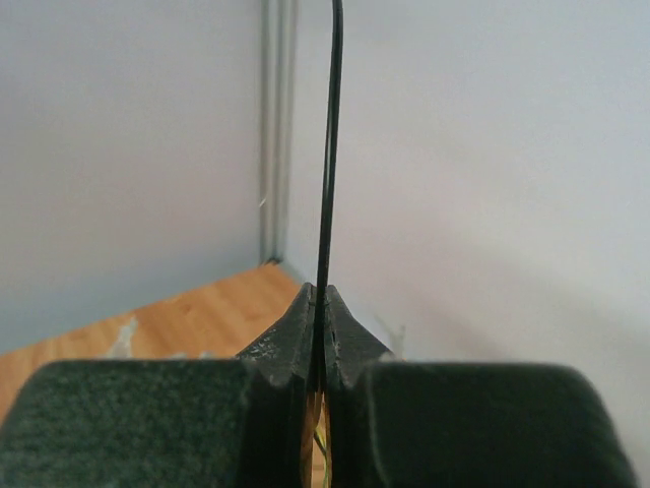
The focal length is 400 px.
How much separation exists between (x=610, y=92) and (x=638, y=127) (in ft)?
0.091

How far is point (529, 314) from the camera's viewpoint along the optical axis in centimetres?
32.8

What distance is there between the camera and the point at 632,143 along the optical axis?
24.3 cm

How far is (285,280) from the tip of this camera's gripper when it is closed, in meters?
0.437

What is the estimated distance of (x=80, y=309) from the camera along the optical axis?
505 mm

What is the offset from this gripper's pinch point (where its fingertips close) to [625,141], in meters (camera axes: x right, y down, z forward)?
(0.197, -0.082, 0.096)

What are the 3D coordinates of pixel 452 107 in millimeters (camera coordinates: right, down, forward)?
(111, -115, 336)

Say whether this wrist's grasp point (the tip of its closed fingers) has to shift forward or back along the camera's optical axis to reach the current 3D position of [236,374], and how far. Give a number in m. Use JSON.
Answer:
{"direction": "back", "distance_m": 0.116}

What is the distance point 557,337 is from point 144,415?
0.353 m

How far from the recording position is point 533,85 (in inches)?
11.02

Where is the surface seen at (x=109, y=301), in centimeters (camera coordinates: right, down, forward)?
(-28.5, 8.0, 52.5)

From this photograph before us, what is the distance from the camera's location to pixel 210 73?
48.1 centimetres

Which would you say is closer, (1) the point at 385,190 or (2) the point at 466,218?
(2) the point at 466,218

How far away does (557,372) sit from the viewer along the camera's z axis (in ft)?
0.110

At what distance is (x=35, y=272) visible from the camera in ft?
1.505

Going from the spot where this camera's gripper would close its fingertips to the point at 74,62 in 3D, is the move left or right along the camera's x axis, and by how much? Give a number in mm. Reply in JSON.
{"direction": "left", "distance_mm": 244}

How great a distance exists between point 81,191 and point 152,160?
8.7cm

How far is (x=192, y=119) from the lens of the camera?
492 millimetres

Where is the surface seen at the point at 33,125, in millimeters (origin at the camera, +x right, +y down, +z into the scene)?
(-294, -118, 398)

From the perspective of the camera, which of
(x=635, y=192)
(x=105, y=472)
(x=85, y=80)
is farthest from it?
(x=85, y=80)

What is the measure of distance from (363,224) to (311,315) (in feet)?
1.222

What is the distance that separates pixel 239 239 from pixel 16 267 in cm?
28.1

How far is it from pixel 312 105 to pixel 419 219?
20.9 centimetres

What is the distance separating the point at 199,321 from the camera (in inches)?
19.60

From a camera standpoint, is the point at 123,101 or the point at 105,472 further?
the point at 123,101

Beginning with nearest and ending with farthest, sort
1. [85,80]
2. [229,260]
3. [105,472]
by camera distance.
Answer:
[105,472] < [85,80] < [229,260]
